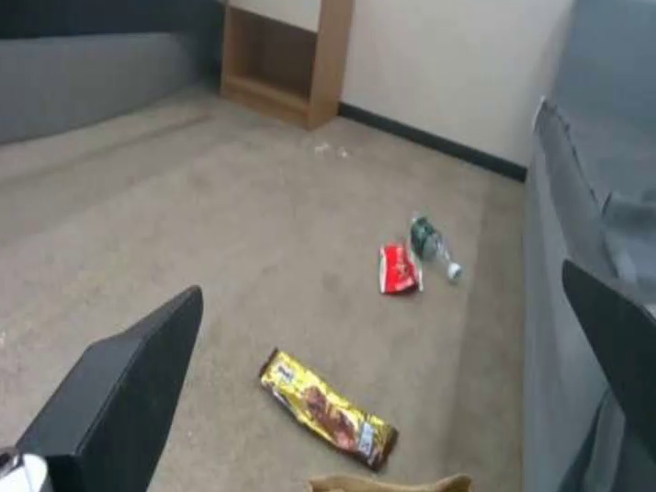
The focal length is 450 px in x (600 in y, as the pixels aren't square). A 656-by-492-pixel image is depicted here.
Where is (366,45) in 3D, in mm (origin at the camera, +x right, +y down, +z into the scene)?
(163, -633, 1886)

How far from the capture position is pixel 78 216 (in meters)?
0.937

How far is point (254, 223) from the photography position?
1063mm

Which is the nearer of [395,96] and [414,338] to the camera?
[414,338]

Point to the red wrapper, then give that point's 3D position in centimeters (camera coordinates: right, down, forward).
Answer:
(397, 268), at (15.3, 3.7, 98.8)

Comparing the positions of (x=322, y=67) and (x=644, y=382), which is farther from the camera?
(x=322, y=67)

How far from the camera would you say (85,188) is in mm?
1030

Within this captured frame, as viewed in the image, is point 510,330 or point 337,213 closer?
point 510,330

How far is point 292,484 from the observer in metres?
0.556

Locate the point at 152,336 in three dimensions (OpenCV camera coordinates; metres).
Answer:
(-0.038, 0.014, 0.099)

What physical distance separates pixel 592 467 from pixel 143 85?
1525 millimetres

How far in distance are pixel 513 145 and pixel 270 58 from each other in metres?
1.077

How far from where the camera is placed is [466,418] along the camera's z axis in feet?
2.309

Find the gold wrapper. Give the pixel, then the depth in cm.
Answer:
(328, 409), 64.5 cm

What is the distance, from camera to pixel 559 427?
1.429 feet

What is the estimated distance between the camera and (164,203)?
1.052 metres

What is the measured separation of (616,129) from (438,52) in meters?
0.862

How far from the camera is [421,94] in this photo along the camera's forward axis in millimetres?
1855

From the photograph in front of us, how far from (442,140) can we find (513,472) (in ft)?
4.531
